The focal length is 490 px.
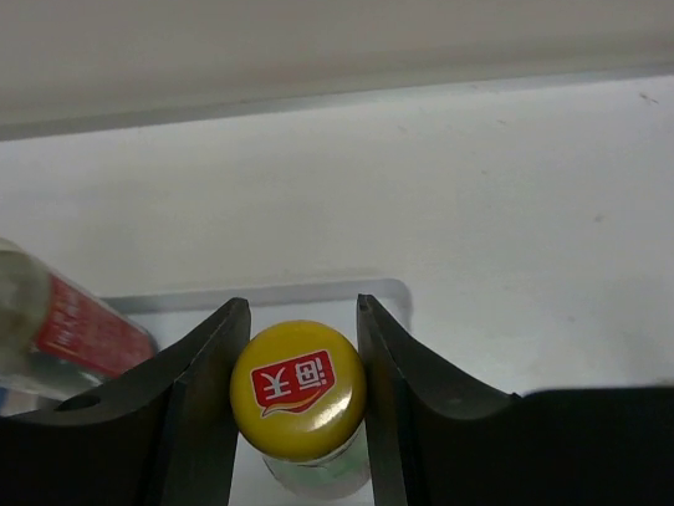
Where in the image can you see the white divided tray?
(386, 294)

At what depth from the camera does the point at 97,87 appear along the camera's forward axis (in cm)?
47.2

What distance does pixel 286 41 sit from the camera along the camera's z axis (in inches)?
17.21

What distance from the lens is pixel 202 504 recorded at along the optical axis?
0.087 m

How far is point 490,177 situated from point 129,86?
0.356m

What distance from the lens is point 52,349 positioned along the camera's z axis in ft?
0.766

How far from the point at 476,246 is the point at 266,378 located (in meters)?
0.321

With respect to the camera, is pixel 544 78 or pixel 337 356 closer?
pixel 337 356

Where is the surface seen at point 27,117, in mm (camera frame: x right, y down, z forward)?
(-318, -140, 486)

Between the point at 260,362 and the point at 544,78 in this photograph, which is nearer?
the point at 260,362

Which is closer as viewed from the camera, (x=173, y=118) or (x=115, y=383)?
(x=115, y=383)

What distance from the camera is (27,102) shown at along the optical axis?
483 mm

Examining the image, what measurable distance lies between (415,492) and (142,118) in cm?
48.7

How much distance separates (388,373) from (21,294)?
19.7cm

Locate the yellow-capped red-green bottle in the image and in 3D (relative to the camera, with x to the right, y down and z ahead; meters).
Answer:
[297,391], at (-0.008, 0.028, 0.100)

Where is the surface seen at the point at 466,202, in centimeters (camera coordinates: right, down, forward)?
(10.9, -4.3, 41.3)

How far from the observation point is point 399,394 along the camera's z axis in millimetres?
76

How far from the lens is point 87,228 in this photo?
42.2 cm

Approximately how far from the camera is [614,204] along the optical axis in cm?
40.5
